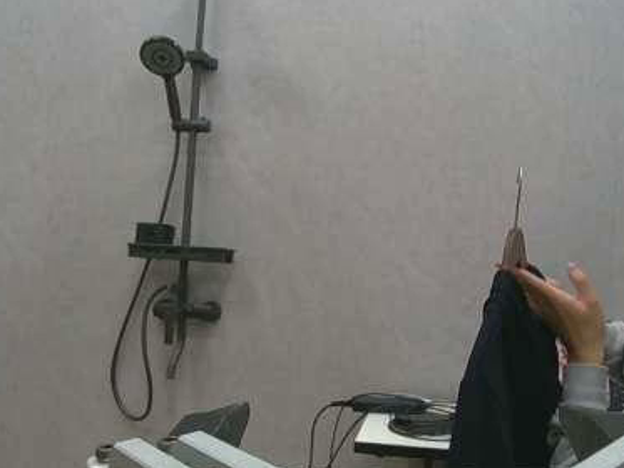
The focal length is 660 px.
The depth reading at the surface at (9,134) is 7 feet.
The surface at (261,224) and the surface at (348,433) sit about 2 feet from each other.
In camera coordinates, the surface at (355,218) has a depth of 6 feet.
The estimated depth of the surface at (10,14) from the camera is 7 feet.
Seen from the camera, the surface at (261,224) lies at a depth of 6 feet.
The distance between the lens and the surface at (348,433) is 6 feet.
